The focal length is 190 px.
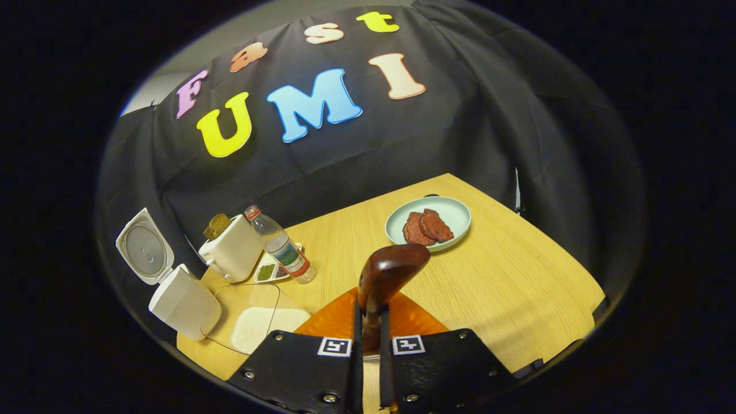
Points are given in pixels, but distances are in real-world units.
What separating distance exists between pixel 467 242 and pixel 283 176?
2.392 feet

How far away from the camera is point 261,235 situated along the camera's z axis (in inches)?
12.48

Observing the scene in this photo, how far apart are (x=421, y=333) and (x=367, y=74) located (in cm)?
84.3

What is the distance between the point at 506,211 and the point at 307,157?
71.2cm

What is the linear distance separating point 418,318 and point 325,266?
0.366m

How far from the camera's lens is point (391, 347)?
0.210 ft

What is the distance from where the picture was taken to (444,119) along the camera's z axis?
61.6 cm

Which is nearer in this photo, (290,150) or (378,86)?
(378,86)

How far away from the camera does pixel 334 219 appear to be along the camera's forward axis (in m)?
0.651

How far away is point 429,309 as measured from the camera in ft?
0.753

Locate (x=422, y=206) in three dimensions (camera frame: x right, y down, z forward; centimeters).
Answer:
(14.3, -1.0, 48.2)

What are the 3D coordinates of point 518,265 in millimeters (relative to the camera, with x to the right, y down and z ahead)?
(250, 104, 218)

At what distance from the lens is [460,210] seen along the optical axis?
1.281ft

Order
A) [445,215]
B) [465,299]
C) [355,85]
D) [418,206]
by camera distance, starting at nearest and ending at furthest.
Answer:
[465,299] → [445,215] → [418,206] → [355,85]

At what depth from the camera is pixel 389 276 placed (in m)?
0.080

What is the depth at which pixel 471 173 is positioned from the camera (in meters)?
0.680

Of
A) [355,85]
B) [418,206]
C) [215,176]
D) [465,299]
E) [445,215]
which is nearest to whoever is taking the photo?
[465,299]

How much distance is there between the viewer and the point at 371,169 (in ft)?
2.365

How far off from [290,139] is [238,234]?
46.4 cm

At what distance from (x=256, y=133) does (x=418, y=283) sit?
0.850 m

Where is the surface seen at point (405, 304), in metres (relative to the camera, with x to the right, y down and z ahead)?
(0.025, 0.073, 0.110)

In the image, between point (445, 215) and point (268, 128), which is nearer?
point (445, 215)
